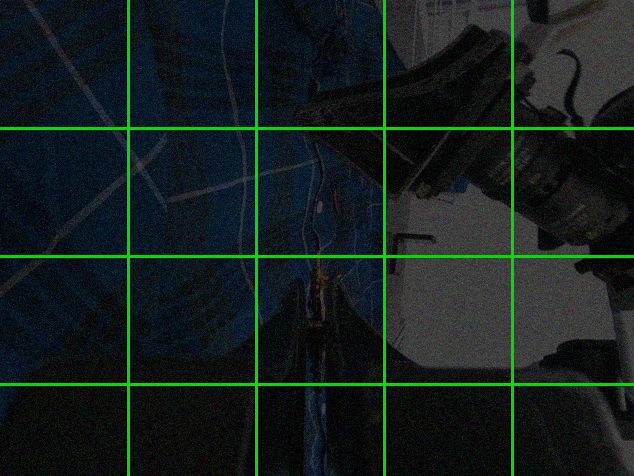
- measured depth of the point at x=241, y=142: 24.4 cm
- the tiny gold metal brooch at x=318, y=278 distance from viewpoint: 14.3 cm
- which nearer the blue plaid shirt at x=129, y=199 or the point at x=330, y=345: the point at x=330, y=345
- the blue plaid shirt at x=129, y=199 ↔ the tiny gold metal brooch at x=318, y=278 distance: 9.6 cm
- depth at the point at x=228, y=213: 23.6 cm
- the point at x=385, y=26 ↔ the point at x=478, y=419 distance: 62.2 cm
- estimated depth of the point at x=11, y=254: 13.3 cm
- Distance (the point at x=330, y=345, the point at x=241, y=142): 18.5 cm
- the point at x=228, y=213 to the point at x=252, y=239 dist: 4.3 cm
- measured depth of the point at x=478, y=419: 3.2 cm
